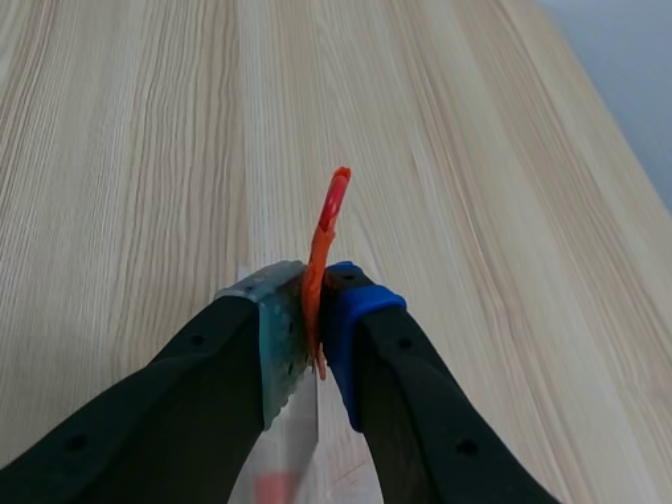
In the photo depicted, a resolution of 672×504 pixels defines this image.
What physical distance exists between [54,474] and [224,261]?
0.922 feet

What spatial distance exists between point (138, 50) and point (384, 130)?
212mm

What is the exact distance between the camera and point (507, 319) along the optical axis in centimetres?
36.0

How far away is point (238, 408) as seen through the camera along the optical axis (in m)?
0.10

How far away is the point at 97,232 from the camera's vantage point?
1.082ft

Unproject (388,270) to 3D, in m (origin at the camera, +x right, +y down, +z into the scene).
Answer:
(0.037, 0.013, 0.361)

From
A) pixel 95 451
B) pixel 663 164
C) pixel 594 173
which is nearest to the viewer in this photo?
pixel 95 451

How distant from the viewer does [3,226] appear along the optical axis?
1.044 feet

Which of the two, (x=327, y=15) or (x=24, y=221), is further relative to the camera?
(x=327, y=15)

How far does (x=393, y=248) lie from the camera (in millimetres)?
375

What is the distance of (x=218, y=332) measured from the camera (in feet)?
0.30

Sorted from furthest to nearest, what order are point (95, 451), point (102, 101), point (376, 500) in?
point (102, 101) → point (376, 500) → point (95, 451)

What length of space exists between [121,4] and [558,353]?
1.513 feet

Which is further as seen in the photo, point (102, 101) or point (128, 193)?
point (102, 101)

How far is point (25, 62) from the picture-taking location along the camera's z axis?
0.40 m

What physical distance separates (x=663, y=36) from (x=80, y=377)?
2.328 feet

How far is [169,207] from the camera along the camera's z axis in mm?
353

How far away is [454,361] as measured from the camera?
331mm

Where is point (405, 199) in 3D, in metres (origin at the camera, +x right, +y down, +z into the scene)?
(0.055, -0.041, 0.405)

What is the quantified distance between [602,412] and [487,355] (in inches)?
3.41

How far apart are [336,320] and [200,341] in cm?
3.1

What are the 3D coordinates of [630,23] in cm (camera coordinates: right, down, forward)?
(36.0, -28.1, 61.7)

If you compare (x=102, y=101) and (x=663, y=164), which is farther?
(x=663, y=164)
